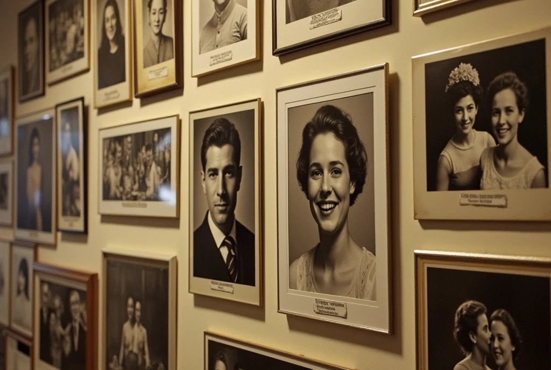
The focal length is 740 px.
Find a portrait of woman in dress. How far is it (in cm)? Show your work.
Location: (331, 207)
Edges: (328, 105), (337, 294)
Span in pixels = √((337 − 328)² + (294 − 105)²) = 189 px
True span ≈ 27.0 cm
Depth = focal length × true span / span in pixels = 740 × 27.0 / 189 = 105.7 cm
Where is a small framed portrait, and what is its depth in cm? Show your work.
Location: (336, 201)
Edges: (334, 77), (336, 322)
Span in pixels = √((336 − 334)² + (322 − 77)²) = 245 px
True span ≈ 34.6 cm
Depth = focal length × true span / span in pixels = 740 × 34.6 / 245 = 104.5 cm
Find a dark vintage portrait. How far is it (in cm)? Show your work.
Location: (225, 199)
Edges: (224, 114), (225, 281)
Span in pixels = √((225 − 224)² + (281 − 114)²) = 167 px
True span ≈ 27.3 cm
Depth = focal length × true span / span in pixels = 740 × 27.3 / 167 = 121.0 cm
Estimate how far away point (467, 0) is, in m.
0.929
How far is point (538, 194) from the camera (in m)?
0.880
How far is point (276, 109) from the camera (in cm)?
113.2
